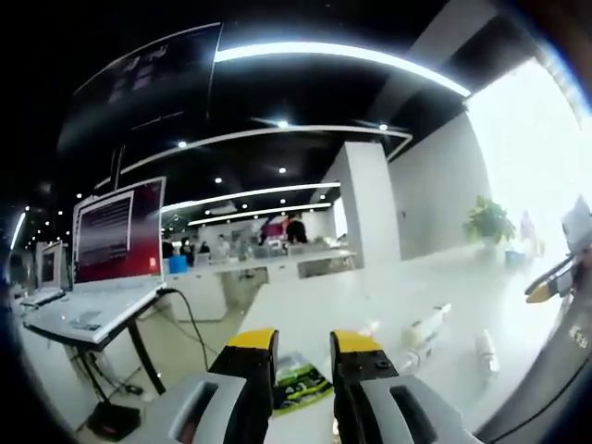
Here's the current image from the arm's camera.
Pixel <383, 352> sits 7.8 centimeters from the camera.
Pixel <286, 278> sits 245.7 centimeters from the camera.
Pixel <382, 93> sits 178.7 centimeters from the camera.
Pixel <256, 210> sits 472.7 centimeters from the camera.
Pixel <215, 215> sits 463.0 centimeters from the camera.
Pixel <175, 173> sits 323.3 centimeters from the camera.
